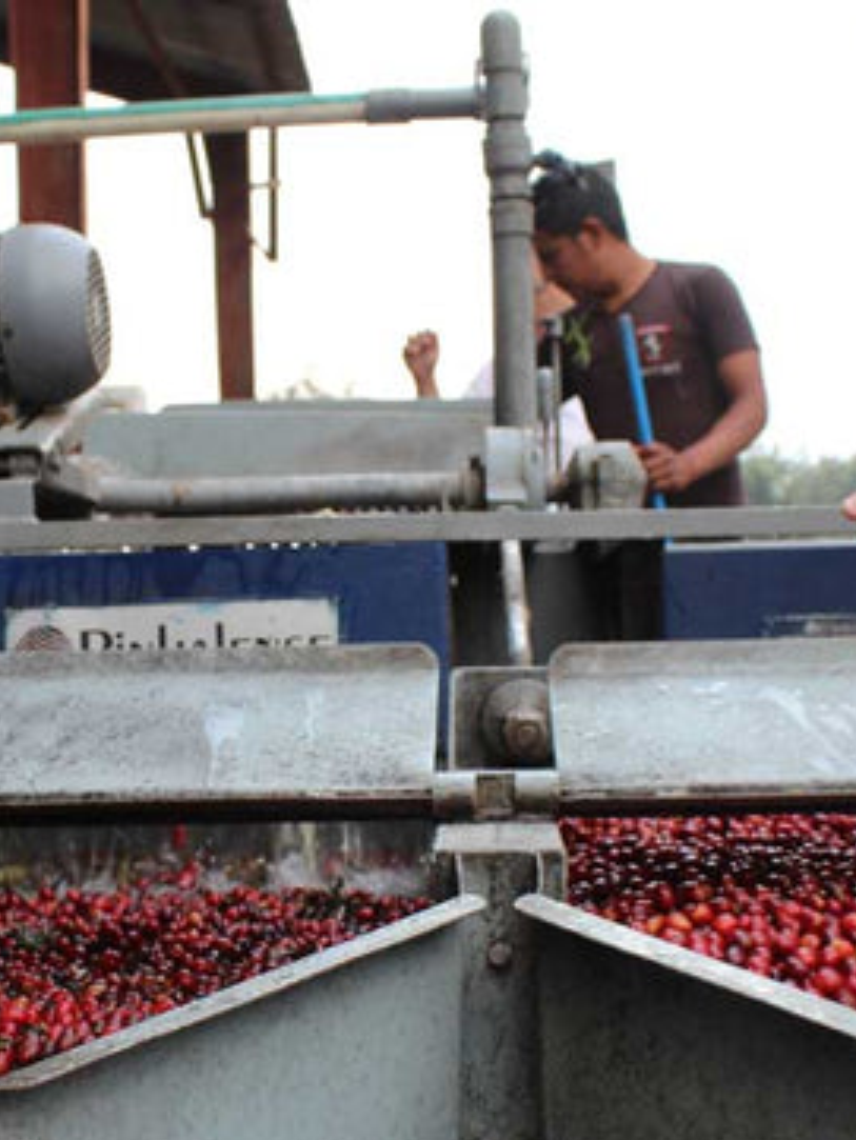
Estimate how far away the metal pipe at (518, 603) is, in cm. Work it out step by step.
Opposite edges: (512, 540), (521, 666)
Real span ≈ 26.6 cm
Span in the image = √((521 − 512)² + (666 − 540)²) = 126 px
Focal length ≈ 1400 px
Depth = focal length × real span ÷ span in the image = 1400 × 26.6 ÷ 126 = 295.6 cm
